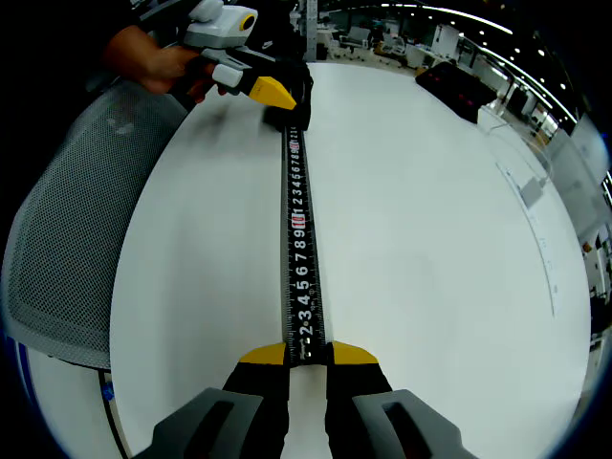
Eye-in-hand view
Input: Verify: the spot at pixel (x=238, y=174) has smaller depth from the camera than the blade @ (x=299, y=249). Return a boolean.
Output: false
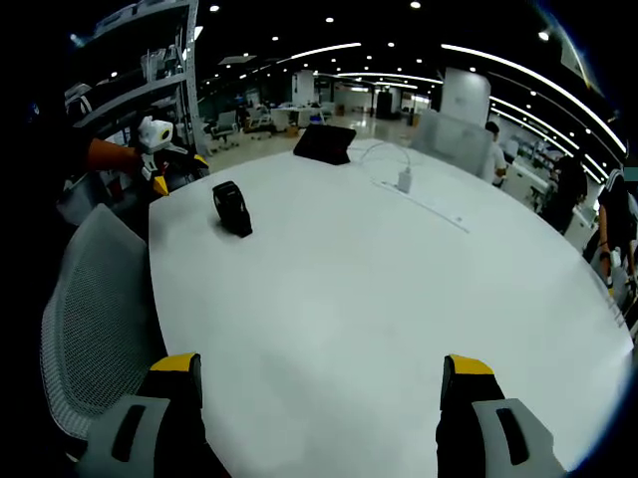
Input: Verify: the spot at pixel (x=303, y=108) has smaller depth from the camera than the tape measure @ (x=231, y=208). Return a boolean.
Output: false
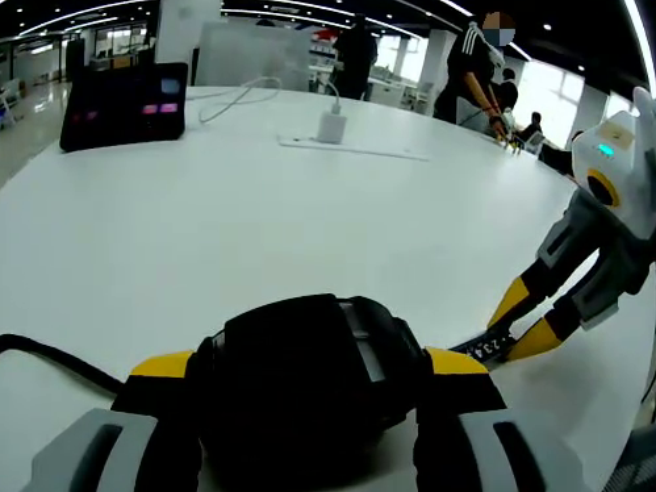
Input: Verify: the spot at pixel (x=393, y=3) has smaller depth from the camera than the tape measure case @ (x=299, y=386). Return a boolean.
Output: false
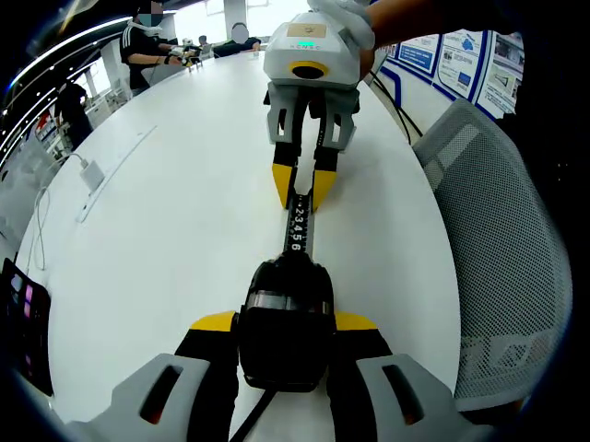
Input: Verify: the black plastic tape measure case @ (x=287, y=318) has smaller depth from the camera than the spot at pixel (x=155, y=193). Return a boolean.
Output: true
